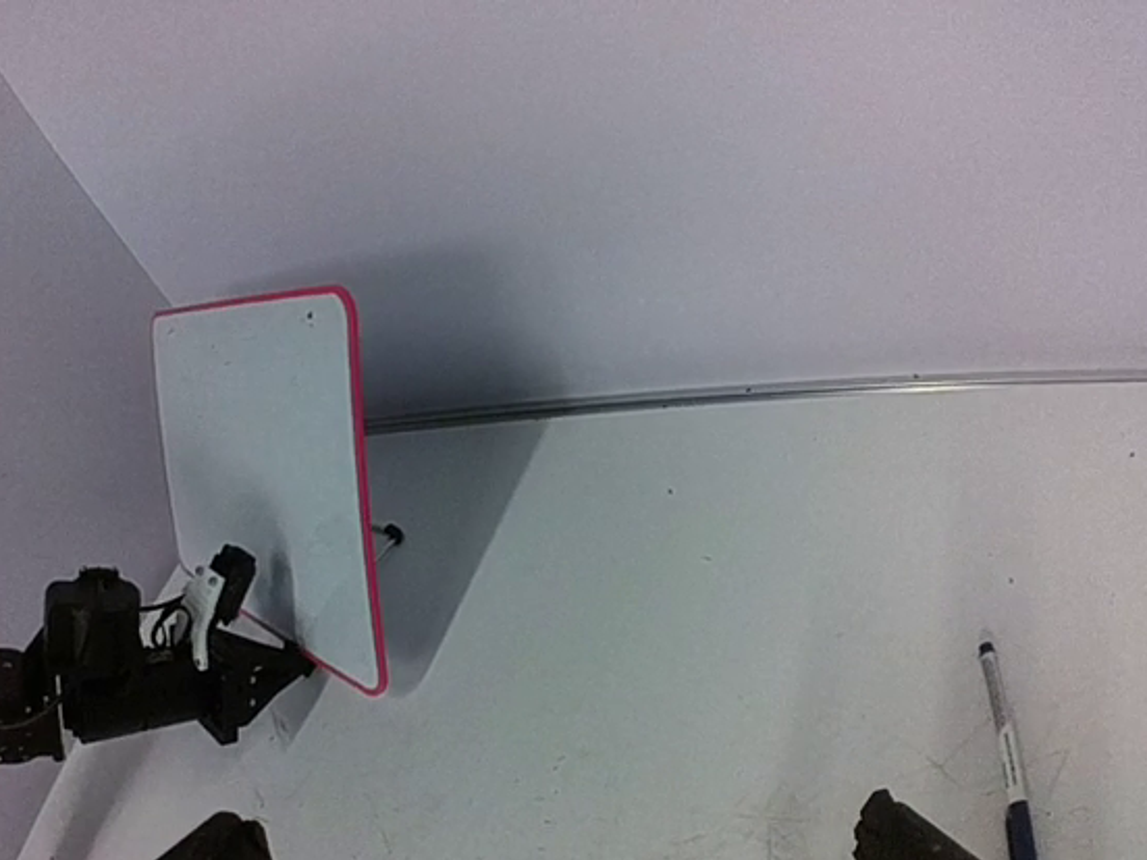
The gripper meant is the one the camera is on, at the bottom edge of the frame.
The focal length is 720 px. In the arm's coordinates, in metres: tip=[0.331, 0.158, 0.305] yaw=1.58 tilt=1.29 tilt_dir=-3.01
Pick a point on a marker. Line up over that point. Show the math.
Marker: pixel (1021, 842)
Spot straight below the gripper: below the picture
Gap right in the picture ≈ 0.129 m
Gap up in the picture ≈ 0.052 m
Picture right, in the arm's axes = (cos(yaw), sin(yaw)) = (cos(1.58), sin(1.58)) = (-0.009, 1.000)
Picture up, in the arm's axes = (-sin(yaw), cos(yaw)) = (-1.000, -0.009)
Move = gap right × picture right + gap up × picture up = 0.129 × (-0.009, 1.000) + 0.052 × (-1.000, -0.009) = (-0.053, 0.129) m
New position = tip + move = (0.331, 0.158) + (-0.053, 0.129) = (0.278, 0.287) m
Length of the move = √((-0.053)² + 0.129²) = 0.139 m
Lined up already (within 0.02 m)? 0.139 ≥ 0.02, so no
